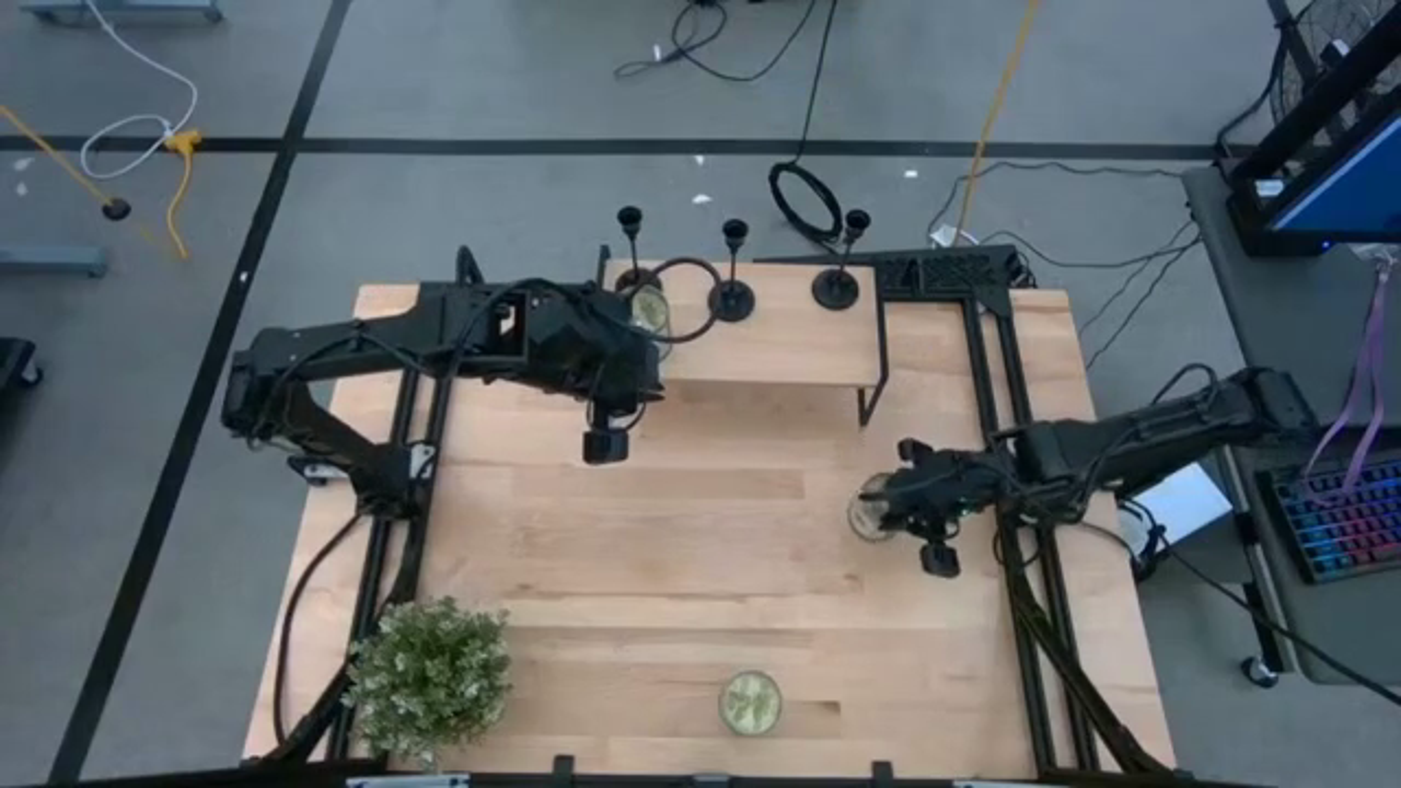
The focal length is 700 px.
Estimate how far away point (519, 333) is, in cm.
61.9
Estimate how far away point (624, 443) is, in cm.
71.5
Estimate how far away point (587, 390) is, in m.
0.708
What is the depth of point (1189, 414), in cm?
72.8
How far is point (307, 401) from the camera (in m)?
0.747
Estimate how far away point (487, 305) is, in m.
0.620
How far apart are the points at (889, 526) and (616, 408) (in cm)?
41.4
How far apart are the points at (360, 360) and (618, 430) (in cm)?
24.7
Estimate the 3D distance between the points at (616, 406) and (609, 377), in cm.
5.0
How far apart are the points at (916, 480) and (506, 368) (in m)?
0.497
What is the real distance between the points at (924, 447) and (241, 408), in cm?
77.7
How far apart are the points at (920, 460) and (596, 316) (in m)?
0.497
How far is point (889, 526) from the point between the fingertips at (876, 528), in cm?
3.3
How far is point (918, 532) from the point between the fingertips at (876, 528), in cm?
8.0
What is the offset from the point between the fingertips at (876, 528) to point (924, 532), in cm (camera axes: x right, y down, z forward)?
4.1, -0.9, -7.4
